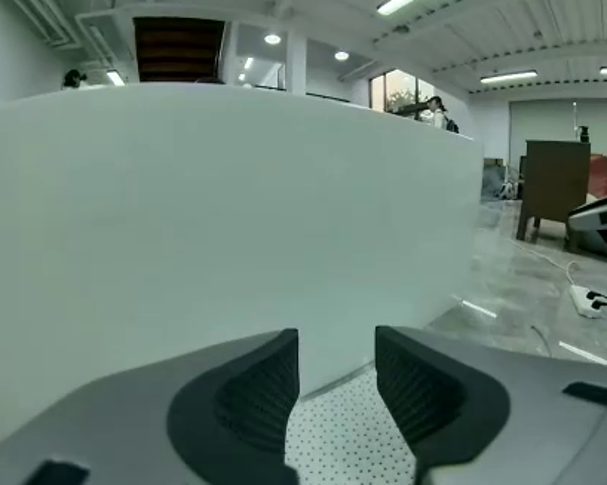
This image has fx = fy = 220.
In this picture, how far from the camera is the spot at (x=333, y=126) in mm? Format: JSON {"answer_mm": 313}
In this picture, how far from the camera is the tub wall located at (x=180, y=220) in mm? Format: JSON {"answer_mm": 261}
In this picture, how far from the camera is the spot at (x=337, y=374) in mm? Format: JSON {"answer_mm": 478}
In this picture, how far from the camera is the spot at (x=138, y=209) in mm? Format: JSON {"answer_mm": 236}
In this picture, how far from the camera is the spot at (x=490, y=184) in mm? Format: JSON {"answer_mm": 4327}
